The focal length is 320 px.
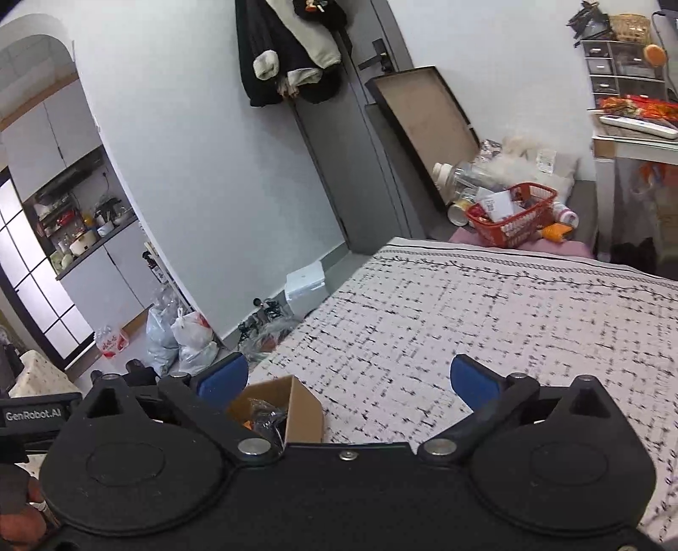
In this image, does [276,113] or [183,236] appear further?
[276,113]

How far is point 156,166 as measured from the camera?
43.64 inches

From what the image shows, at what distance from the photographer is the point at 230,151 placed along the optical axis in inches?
51.62

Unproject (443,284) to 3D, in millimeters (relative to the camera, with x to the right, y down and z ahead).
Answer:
(175, 9, 568)

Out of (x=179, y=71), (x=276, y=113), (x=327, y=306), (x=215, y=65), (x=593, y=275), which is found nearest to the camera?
(x=593, y=275)

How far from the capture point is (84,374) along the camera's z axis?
182.2cm

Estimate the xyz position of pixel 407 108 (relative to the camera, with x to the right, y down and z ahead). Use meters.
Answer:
(0.164, -0.472, 0.774)

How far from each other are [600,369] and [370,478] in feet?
1.33

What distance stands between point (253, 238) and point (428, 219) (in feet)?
3.10

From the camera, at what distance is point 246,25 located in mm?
946

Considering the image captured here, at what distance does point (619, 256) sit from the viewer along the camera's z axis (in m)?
0.67

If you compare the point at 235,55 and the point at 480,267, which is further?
the point at 235,55

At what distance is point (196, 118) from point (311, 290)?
96.3 centimetres

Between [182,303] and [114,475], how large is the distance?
1.71 meters

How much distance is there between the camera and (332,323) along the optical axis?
1.985ft

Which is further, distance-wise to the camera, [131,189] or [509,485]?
[131,189]

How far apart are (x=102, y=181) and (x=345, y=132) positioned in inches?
89.57

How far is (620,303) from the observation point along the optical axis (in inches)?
13.68

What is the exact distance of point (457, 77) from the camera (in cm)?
84.2

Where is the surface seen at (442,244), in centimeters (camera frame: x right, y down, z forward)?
(20.9, -7.8, 68.2)

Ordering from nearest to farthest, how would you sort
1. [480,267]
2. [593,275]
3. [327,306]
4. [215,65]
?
[593,275]
[480,267]
[327,306]
[215,65]

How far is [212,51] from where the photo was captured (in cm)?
110.1

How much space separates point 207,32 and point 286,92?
561 mm
